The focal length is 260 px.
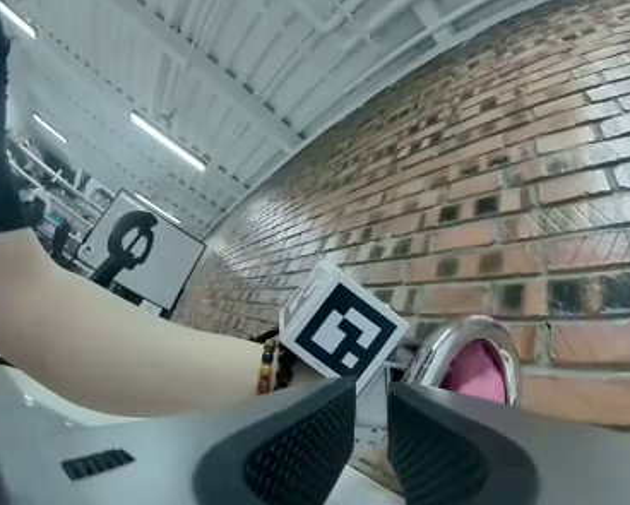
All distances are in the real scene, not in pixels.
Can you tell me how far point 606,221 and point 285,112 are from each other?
2639 mm

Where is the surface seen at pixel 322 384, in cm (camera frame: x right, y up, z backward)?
(0.2, -5.4, -10.0)

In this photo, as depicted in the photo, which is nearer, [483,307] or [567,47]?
[483,307]

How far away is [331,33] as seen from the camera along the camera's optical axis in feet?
4.50

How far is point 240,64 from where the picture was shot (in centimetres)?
206.9

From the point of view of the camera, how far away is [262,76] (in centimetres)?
211.0

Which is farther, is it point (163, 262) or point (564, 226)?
point (163, 262)

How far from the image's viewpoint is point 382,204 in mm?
662

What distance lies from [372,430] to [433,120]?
0.82 metres

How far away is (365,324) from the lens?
165 millimetres

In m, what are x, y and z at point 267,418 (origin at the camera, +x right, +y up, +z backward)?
(-0.016, -0.051, -0.073)

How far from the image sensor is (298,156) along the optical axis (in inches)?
77.78

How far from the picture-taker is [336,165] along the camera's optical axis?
114.6 centimetres

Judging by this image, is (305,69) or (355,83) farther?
(305,69)

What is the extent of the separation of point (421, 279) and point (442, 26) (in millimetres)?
1368

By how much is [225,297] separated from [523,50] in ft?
5.49

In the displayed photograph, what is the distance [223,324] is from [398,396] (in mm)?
1220

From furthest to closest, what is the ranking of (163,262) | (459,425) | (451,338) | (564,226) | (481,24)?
(163,262), (481,24), (564,226), (451,338), (459,425)

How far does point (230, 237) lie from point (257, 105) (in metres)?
1.28

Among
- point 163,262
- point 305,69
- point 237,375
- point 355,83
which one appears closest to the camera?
point 237,375

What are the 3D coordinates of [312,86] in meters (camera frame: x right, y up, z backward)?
(-0.074, 1.416, -2.023)

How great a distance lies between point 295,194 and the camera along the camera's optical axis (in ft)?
4.61

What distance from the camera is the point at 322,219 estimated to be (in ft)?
3.00
